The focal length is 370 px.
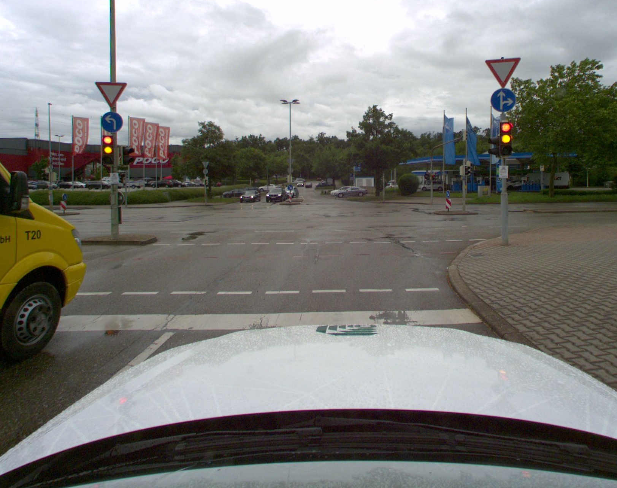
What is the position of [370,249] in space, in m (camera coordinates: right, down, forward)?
(1.58, 0.11, 9.30)

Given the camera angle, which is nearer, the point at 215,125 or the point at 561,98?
the point at 561,98

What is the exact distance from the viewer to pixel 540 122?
103 feet

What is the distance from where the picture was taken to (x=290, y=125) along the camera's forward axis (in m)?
36.2

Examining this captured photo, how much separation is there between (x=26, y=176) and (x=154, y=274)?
3.87m

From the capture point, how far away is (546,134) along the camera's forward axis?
29989mm

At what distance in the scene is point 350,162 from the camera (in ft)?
149

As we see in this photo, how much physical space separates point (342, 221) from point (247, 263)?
32.2 feet

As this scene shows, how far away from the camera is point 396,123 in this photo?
41.8 m

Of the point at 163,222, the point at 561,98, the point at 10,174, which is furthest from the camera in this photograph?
the point at 561,98

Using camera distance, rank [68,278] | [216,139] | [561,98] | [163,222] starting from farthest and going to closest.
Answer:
[216,139] → [561,98] → [163,222] → [68,278]

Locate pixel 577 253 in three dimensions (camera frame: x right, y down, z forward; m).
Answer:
(5.45, 0.21, 7.13)

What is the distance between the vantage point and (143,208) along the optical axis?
36113 mm

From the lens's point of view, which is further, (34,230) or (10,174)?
(34,230)

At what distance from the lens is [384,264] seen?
739 cm

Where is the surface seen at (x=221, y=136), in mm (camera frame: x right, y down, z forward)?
(-10385, -12670, 43764)

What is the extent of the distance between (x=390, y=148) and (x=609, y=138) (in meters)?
19.8

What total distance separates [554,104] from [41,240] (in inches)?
1579

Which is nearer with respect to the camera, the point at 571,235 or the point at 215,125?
the point at 571,235

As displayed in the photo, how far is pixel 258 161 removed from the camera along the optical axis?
67.1 metres

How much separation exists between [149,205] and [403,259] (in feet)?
118

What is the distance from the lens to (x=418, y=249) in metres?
9.14

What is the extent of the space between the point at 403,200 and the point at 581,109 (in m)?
18.1
